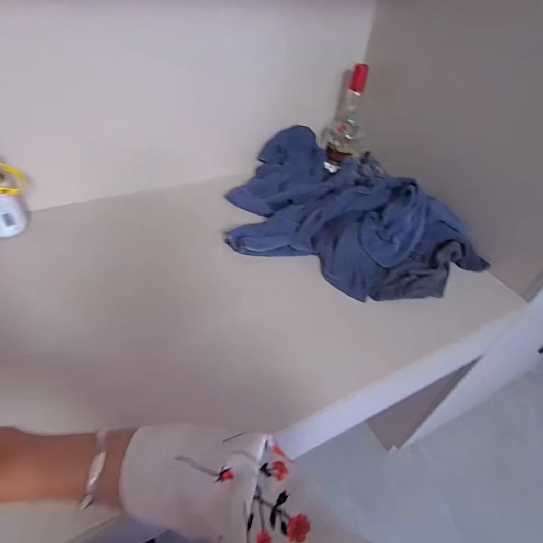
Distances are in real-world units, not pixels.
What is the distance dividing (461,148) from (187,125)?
0.591 meters

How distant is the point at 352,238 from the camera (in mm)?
686

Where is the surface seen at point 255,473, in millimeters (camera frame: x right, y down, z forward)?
(-13, 162, 290)

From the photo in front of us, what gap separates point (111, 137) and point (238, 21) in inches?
14.02

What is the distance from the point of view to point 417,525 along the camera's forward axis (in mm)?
1068

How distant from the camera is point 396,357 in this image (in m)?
0.572

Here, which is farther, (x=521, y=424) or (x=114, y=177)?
(x=521, y=424)

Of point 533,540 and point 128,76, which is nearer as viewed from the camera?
point 128,76

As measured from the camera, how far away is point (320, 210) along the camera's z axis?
72.7cm

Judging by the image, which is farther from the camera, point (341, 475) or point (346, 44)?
point (341, 475)

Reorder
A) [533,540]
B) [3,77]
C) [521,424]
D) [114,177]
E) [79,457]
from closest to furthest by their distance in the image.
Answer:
[79,457], [3,77], [114,177], [533,540], [521,424]

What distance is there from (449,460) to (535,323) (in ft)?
1.830

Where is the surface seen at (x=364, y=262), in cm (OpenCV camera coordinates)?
(17.2, -1.6, 66.5)

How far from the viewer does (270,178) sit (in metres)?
0.813

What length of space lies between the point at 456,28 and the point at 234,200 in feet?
1.805

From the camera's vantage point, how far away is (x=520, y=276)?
655 mm

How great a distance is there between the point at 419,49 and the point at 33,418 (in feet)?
3.089

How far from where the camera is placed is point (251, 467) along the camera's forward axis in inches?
11.51

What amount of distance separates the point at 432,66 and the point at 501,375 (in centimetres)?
111.6

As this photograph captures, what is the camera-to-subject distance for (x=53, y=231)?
0.686 m

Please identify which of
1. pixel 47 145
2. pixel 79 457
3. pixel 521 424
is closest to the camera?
pixel 79 457

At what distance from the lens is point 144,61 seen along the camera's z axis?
733 mm

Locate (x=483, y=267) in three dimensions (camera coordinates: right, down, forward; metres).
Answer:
(0.404, -0.007, 0.691)
